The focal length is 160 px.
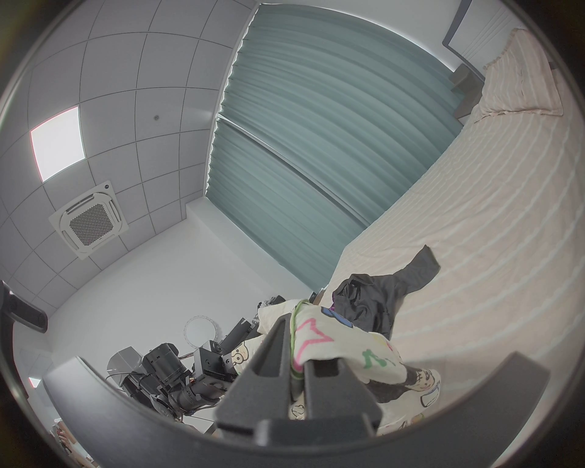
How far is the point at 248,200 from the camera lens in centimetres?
241.5

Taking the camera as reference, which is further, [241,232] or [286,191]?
[241,232]

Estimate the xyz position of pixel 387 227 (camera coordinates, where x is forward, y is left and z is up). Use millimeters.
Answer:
(977, -654, 43)

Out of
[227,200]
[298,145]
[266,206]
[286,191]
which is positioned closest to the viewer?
[298,145]

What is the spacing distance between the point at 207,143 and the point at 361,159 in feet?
7.54

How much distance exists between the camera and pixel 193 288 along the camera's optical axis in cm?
220.9

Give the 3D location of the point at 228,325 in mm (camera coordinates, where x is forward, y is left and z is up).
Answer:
(2121, 966, -1422)

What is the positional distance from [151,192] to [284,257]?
236.6 cm

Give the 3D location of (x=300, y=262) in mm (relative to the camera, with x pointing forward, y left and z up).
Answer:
(2522, -153, -459)

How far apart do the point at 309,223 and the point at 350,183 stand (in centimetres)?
76.2

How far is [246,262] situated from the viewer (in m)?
2.54

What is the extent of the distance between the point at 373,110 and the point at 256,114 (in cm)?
133.4

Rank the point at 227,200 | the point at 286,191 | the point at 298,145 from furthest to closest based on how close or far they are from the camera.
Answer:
the point at 227,200 > the point at 286,191 > the point at 298,145

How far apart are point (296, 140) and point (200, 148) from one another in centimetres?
162.2

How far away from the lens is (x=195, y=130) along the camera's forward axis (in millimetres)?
1793

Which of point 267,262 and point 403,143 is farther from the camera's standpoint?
point 267,262

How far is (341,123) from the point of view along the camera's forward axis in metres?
1.28

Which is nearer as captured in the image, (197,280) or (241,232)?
(197,280)

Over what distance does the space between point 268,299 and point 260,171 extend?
206.7 centimetres

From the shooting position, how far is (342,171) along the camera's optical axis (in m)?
1.53

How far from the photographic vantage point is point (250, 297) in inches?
99.92

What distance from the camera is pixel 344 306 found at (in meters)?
0.52

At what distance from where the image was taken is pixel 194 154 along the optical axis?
208.1 cm
